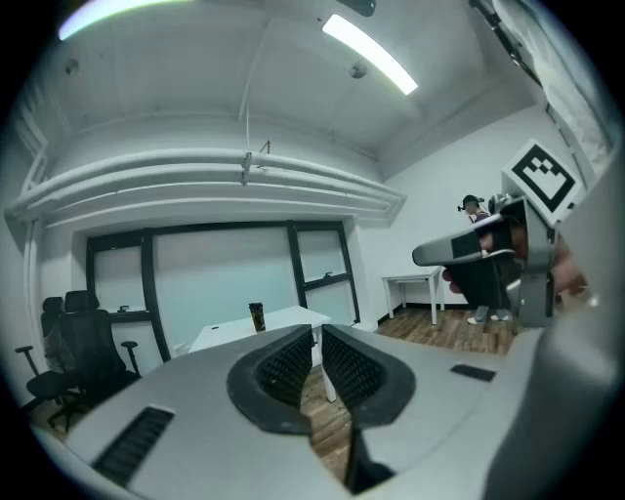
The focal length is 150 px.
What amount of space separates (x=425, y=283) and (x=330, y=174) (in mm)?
2396

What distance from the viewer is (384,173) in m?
2.71

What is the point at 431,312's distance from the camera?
1967 millimetres

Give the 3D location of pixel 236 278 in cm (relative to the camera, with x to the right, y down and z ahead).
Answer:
(-90.3, 32.4, 157.3)

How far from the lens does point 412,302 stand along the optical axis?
7.984 ft

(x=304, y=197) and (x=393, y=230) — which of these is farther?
(x=393, y=230)

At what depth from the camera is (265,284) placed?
1727 mm

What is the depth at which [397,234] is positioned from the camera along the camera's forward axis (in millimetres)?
2632

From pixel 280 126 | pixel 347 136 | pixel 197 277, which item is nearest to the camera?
pixel 197 277

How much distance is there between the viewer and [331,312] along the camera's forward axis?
6.812 feet

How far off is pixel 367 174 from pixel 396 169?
622 mm

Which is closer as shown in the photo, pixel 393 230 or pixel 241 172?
pixel 241 172

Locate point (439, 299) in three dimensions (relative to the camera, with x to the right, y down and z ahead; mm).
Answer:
(2134, 831, 2016)

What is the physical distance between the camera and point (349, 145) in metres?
2.38

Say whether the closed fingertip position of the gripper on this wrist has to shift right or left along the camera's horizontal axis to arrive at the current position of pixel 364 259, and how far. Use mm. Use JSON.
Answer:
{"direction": "right", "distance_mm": 747}

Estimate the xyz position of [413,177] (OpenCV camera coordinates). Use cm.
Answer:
(178.8, -134.0, 222.9)

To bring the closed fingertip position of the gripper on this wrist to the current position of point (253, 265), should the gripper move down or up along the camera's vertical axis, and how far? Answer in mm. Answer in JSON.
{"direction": "down", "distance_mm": 120}

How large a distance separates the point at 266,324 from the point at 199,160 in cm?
132.7

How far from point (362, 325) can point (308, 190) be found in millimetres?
2151

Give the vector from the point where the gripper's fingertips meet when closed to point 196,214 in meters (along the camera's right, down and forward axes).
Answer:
(-1.151, -0.407, 1.073)

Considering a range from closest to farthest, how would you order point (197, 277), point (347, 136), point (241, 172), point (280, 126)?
point (241, 172), point (197, 277), point (280, 126), point (347, 136)

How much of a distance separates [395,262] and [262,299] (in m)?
2.41

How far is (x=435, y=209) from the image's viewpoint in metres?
2.01

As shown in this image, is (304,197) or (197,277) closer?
(197,277)

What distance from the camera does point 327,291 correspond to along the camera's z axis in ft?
6.90

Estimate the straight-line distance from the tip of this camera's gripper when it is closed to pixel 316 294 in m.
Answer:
1.97

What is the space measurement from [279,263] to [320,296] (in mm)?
742
